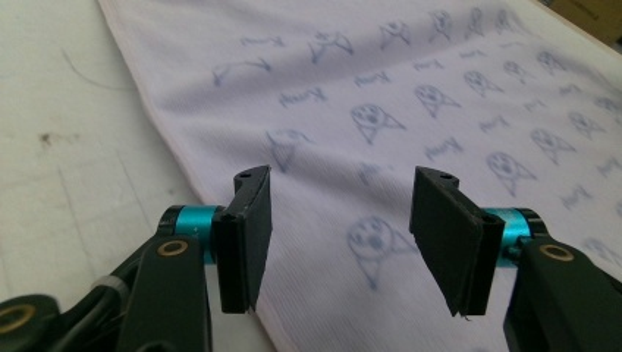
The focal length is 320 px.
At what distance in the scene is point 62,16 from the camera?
0.161 meters

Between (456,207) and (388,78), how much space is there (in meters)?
0.145

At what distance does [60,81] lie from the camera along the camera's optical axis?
0.137 m

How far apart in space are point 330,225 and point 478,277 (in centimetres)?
6.5

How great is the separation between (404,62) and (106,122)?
18.4 cm

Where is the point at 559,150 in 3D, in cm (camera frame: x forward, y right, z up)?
(20.6, 16.4, 1.6)

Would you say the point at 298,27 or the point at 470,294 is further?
the point at 298,27

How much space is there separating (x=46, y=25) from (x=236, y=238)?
0.166 meters

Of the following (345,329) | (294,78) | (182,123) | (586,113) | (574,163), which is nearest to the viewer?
(345,329)

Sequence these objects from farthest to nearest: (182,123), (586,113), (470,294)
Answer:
1. (586,113)
2. (182,123)
3. (470,294)

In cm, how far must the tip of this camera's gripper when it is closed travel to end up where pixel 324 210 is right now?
2.1

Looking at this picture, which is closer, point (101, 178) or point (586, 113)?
point (101, 178)

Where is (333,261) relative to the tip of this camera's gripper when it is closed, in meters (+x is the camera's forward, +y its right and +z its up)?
(0.007, -0.002, -0.026)

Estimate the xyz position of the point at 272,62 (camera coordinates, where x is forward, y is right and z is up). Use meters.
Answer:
(0.182, -0.022, 0.064)

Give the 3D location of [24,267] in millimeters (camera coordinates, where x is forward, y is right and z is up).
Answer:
(94, -85, -28)

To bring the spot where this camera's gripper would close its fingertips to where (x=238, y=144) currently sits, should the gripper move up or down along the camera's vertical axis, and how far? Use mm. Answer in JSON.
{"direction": "up", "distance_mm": 20}

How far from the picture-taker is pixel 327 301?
110 mm

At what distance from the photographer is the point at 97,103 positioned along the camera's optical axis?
0.135 meters

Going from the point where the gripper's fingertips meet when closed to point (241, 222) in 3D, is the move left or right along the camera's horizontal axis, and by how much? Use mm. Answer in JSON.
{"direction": "left", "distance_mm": 25}

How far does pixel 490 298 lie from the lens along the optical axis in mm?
110

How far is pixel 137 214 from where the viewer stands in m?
0.111

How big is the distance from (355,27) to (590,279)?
218 mm

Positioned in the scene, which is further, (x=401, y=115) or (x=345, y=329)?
(x=401, y=115)

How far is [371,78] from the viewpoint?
7.80 inches

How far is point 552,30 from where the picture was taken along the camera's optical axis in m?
0.360

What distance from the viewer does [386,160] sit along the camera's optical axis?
0.158m
